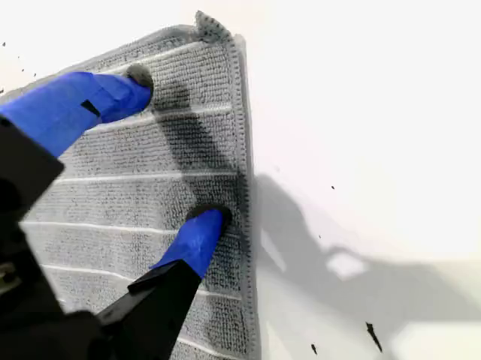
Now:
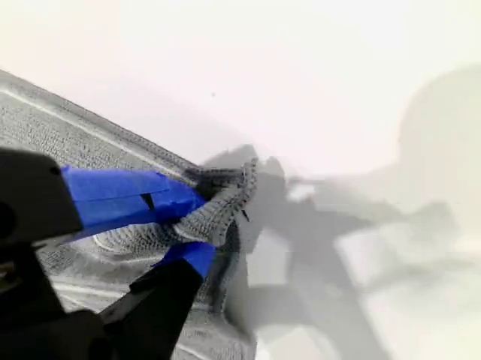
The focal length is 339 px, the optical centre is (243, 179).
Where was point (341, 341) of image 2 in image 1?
out of view
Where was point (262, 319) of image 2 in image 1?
out of view
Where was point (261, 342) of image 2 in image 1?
out of view
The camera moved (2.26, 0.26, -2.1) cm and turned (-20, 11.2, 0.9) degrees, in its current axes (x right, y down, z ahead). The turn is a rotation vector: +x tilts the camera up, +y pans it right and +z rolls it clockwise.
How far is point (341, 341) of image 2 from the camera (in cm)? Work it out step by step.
In image 1: out of view, so can't triangulate
Depth ≈ 15.1 cm
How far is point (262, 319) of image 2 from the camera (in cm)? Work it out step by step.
In image 1: out of view, so can't triangulate
Depth ≈ 16.1 cm
